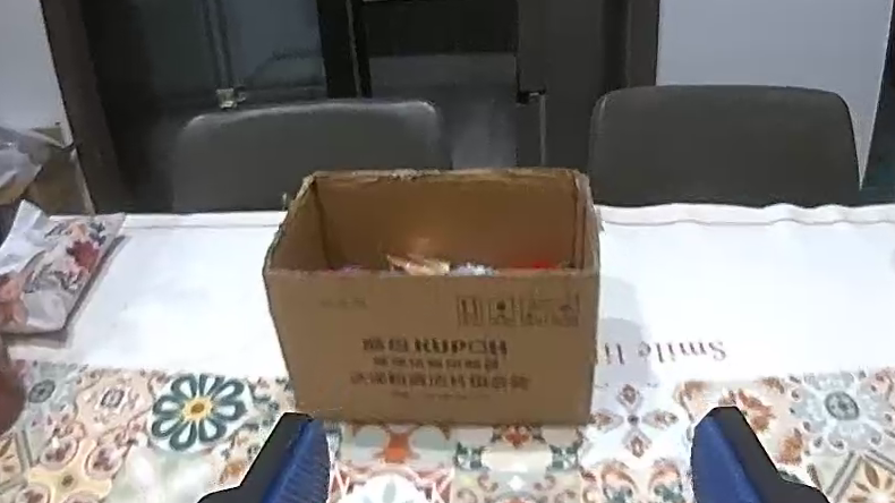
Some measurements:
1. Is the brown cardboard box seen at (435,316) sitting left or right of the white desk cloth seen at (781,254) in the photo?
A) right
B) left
B
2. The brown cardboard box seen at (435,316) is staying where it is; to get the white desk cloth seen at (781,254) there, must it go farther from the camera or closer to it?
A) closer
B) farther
A
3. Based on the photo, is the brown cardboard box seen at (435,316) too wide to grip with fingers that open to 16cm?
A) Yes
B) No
A
